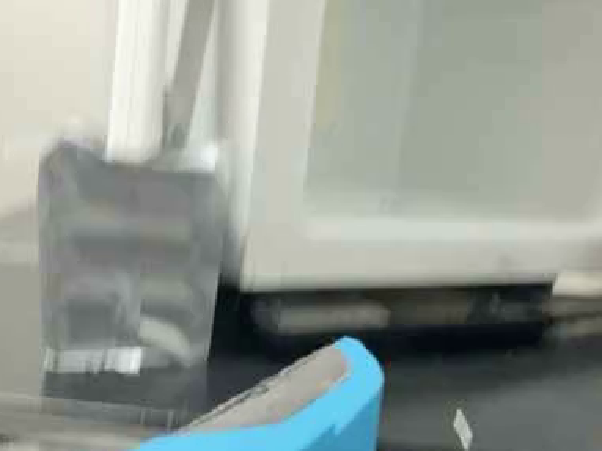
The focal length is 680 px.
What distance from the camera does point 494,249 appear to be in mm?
474

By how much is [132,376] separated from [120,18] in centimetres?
18.3

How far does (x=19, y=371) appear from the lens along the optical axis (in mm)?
350

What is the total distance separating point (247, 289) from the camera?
1.288 ft

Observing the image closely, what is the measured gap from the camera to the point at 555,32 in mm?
579

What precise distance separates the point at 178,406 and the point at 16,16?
3.139 feet

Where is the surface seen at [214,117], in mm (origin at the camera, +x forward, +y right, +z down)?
(417, -52, -65)

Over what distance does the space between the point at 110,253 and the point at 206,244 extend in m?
0.05

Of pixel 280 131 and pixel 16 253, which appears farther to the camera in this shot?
pixel 16 253

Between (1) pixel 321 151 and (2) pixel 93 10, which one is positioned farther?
(2) pixel 93 10

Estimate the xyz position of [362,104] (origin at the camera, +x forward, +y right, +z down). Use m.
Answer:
(0.722, 0.063, -0.125)

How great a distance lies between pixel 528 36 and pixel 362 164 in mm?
203

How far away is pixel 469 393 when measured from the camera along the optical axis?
1.211 feet

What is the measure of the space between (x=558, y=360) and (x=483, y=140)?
262mm

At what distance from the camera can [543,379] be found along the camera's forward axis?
1.311ft

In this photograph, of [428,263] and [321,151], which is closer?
[428,263]

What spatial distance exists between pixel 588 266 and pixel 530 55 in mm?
192

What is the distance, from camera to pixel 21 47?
1.10m

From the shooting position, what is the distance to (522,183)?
23.58 inches

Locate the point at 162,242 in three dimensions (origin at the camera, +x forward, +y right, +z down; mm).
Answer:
(356, -73, 9)

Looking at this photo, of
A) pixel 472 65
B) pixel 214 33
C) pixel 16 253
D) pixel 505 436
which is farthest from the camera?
pixel 472 65

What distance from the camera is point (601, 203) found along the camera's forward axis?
53.3 cm

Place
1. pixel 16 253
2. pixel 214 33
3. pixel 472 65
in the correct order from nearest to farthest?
1. pixel 214 33
2. pixel 16 253
3. pixel 472 65
